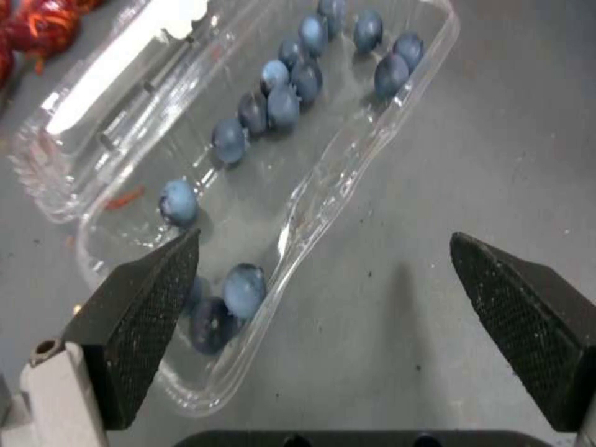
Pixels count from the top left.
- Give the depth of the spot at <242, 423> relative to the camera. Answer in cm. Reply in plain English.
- About 12.9 cm.
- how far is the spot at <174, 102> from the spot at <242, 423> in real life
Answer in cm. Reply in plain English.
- About 14.0 cm apart.
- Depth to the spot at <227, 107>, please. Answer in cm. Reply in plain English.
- It's roughly 19.9 cm from the lens.
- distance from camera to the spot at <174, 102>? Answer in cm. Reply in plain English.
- The camera is 18.0 cm from the spot at <174, 102>.
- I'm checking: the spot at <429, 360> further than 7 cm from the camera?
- Yes
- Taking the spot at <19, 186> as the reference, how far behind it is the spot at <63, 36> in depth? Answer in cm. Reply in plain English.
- Around 3.3 cm, I think.
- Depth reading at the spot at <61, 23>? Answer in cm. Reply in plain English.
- The spot at <61, 23> sits about 22.1 cm away.
